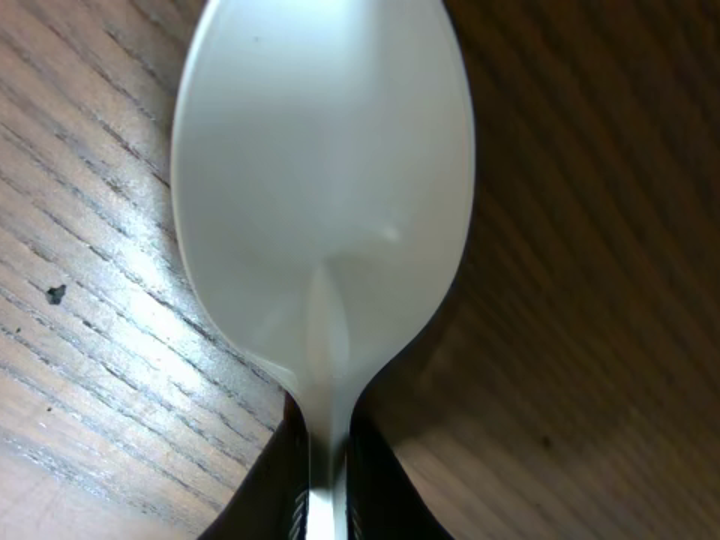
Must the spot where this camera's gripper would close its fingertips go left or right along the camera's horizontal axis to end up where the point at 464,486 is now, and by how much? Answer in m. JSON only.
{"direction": "right", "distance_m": 0.031}

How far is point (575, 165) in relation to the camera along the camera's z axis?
0.07 meters

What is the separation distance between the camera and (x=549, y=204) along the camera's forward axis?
76 mm

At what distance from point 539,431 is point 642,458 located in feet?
0.08

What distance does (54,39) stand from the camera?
0.195ft

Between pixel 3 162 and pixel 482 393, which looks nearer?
pixel 3 162

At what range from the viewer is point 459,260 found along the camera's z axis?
0.259 ft

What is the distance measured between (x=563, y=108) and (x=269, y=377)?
64 millimetres

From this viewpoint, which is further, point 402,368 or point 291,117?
point 402,368

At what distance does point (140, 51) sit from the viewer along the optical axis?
0.200ft

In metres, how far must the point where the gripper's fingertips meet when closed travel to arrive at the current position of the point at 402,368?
0.02

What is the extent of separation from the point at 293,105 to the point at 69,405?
0.233 feet

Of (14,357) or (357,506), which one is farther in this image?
(14,357)

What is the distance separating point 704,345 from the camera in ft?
0.30

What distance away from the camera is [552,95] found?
0.07 metres

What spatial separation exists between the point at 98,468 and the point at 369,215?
0.08 metres

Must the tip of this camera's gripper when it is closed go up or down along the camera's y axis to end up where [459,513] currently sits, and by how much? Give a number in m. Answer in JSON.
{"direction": "down", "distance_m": 0.020}

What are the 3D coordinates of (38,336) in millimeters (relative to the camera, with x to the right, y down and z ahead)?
(-57, 12, 81)

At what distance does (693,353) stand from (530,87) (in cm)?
5.9

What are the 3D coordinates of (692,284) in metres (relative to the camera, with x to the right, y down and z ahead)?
(0.055, 0.002, 0.084)

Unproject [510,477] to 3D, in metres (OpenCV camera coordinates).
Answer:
(0.031, 0.044, 0.105)

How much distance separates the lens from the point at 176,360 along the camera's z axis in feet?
0.28

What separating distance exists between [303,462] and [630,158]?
69mm

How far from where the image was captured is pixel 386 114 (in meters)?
0.07

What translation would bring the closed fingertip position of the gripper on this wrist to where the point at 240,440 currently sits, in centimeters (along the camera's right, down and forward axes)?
(-1.5, 0.0, 0.1)
